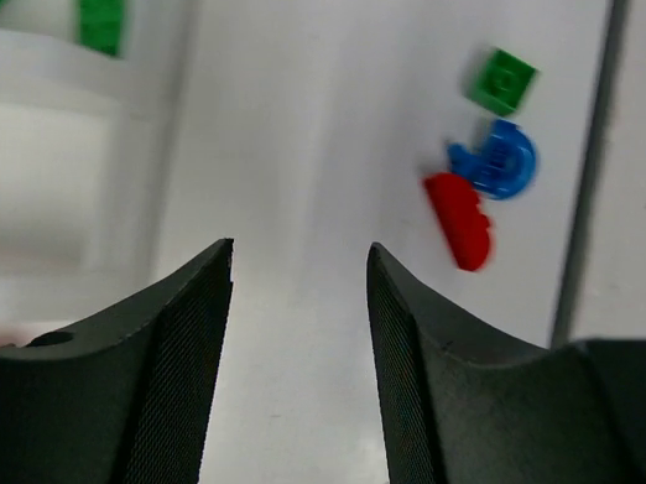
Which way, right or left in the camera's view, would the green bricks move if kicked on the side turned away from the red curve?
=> right
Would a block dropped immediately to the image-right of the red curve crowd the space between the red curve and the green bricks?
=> no
